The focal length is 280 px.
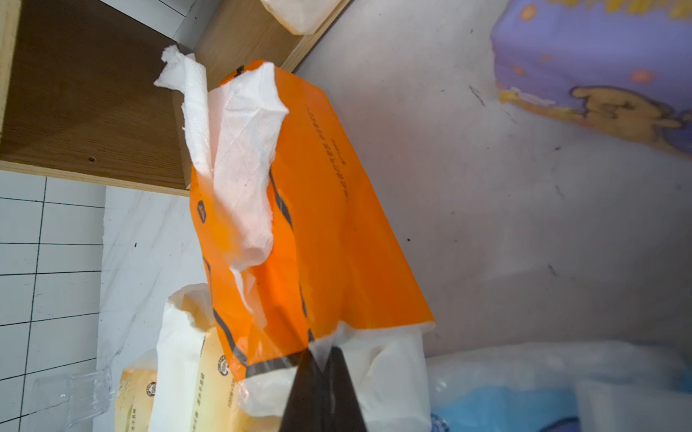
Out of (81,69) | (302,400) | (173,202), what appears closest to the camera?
(302,400)

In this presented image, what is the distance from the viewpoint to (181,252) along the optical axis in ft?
1.130

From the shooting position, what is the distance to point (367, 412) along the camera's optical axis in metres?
0.100

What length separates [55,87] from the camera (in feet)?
0.798

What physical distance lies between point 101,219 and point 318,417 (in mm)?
766

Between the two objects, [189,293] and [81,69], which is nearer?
[189,293]

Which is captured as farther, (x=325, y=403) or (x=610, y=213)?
(x=610, y=213)

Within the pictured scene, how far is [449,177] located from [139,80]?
0.376 m

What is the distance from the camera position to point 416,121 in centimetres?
16.5

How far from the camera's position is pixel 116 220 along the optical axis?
1.741 ft

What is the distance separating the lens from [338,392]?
0.075 metres

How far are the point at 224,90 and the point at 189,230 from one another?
254 mm

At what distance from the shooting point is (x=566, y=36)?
0.083m

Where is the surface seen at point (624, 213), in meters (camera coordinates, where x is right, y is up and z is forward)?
(0.104, 0.001, 0.115)

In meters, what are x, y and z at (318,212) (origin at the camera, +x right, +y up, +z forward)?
(-0.012, 0.002, 0.114)

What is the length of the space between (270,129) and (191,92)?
1.99 inches

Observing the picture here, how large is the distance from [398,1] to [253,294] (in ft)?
0.602

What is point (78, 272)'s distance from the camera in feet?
1.809

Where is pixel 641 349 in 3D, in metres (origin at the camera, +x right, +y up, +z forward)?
(0.104, -0.044, 0.111)

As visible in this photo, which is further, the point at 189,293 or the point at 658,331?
the point at 189,293

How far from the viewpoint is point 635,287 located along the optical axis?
11.3cm

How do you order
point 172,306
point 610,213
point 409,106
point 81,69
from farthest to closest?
point 81,69 > point 172,306 > point 409,106 > point 610,213
